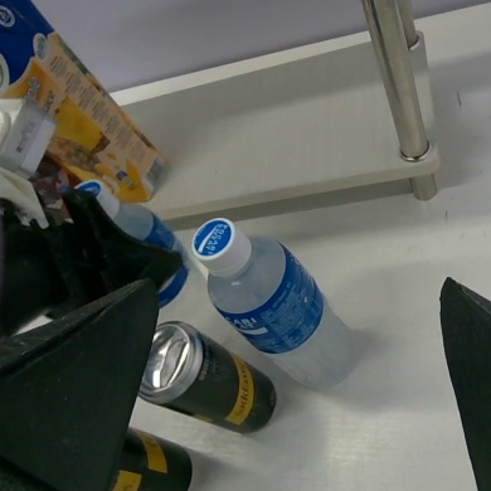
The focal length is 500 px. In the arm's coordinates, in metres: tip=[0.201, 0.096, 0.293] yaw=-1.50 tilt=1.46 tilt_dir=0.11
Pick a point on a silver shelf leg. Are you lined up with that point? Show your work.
Silver shelf leg: at (385, 14)
Going straight down, the gripper lands at: (435, 454)
Error right in the picture ≈ 0.027 m, ignoring height (the point only appears left of the landing spot because of the viewpoint)
Error up in the picture ≈ 0.246 m
Picture right, in the arm's axes = (cos(yaw), sin(yaw)) = (cos(-1.50), sin(-1.50)) = (0.071, -0.997)
Picture up, in the arm's axes = (-sin(yaw), cos(yaw)) = (0.997, 0.071)
Move = error right × picture right + error up × picture up = 0.027 × (0.071, -0.997) + 0.246 × (0.997, 0.071) = (0.247, -0.009) m
New position = tip + move = (0.201, 0.096) + (0.247, -0.009) = (0.448, 0.087) m
Length of the move = √(0.247² + (-0.009)²) = 0.247 m
Lined up (within 0.02 m)? 0.247 ≥ 0.02, so no
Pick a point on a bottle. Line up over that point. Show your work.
Bottle: at (262, 291)
Going straight down, the gripper lands at: (435, 454)
Error right in the picture ≈ -0.075 m
Error up in the picture ≈ 0.073 m
Picture right, in the arm's axes = (cos(yaw), sin(yaw)) = (cos(-1.50), sin(-1.50)) = (0.071, -0.997)
Picture up, in the arm's axes = (-sin(yaw), cos(yaw)) = (0.997, 0.071)
Move = error right × picture right + error up × picture up = -0.075 × (0.071, -0.997) + 0.073 × (0.997, 0.071) = (0.067, 0.080) m
New position = tip + move = (0.201, 0.096) + (0.067, 0.080) = (0.268, 0.176) m
Length of the move = √(0.067² + 0.080²) = 0.104 m
Lined up before moving (within 0.02 m)? 0.104 ≥ 0.02, so no
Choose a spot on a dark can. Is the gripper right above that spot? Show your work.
Dark can: at (195, 377)
Going straight down, the gripper lands at: (435, 454)
Error right in the picture ≈ -0.134 m
Error up in the picture ≈ 0.033 m
Picture right, in the arm's axes = (cos(yaw), sin(yaw)) = (cos(-1.50), sin(-1.50)) = (0.071, -0.997)
Picture up, in the arm's axes = (-sin(yaw), cos(yaw)) = (0.997, 0.071)
Move = error right × picture right + error up × picture up = -0.134 × (0.071, -0.997) + 0.033 × (0.997, 0.071) = (0.023, 0.136) m
New position = tip + move = (0.201, 0.096) + (0.023, 0.136) = (0.224, 0.232) m
Length of the move = √(0.023² + 0.136²) = 0.138 m
Lined up (within 0.02 m)? 0.138 ≥ 0.02, so no
